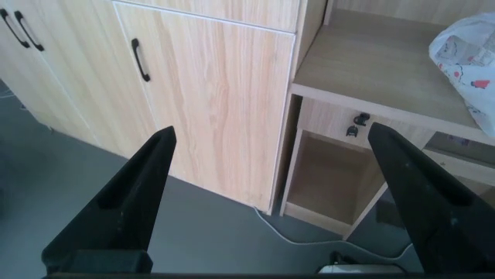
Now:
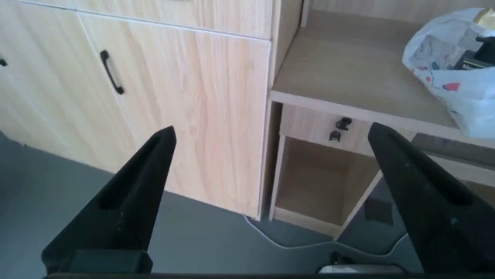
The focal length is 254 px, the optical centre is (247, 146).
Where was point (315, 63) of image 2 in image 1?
[336, 60]
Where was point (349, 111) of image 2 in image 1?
[368, 107]
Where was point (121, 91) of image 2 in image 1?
[148, 79]
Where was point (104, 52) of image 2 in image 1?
[135, 40]
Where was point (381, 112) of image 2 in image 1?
[400, 109]
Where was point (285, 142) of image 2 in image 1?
[302, 136]
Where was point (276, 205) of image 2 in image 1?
[288, 201]
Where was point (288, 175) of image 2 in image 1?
[301, 172]
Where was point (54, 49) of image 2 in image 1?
[88, 36]
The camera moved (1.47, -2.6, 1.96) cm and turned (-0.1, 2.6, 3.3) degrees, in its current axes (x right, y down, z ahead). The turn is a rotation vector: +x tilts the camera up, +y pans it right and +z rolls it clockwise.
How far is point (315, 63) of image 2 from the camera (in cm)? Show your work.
In image 1: (336, 60)
Lens distortion: small
Corrected for the turn = (336, 60) rotated by (0.1, -2.6, -3.3) degrees = (318, 56)
Disparity in y = 56 - 63 = -7 px, too small to triangulate
Estimated depth ≈ 60.0 cm
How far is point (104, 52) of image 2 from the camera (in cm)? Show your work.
In image 1: (135, 40)
Lens distortion: small
Corrected for the turn = (135, 40) rotated by (0.1, -2.6, -3.3) degrees = (115, 44)
Disparity in x = 115 - 104 = 11 px
Pixels from centre = 115 - 247 = -132 px
Depth = (focal length · move right - pixels from centre · move ahead) / disparity = (254 · 1.47 - (-132) · 1.96) / 11 = (373.38 - (-258.72)) / 11 = 632.1 / 11 = 57.5 cm
